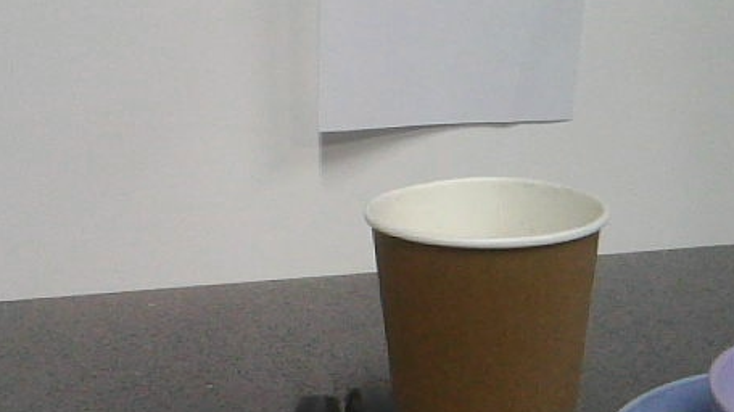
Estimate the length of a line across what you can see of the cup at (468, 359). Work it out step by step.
True size ≈ 6.9 cm
Endpoints: (386, 347), (580, 376)
Apparent size = sqrt((580 - 386)^2 + (376 - 347)^2) = 196 px
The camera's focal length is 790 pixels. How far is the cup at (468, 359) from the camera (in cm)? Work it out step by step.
Depth = focal length * true size / apparent size = 790 * 6.9 / 196 = 27.8 cm
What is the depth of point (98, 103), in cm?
58.1
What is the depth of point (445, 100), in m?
0.603
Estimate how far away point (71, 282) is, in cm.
61.7
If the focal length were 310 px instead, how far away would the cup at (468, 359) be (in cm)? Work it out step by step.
Depth = focal length * true size / apparent size = 310 * 6.9 / 196 = 10.9 cm
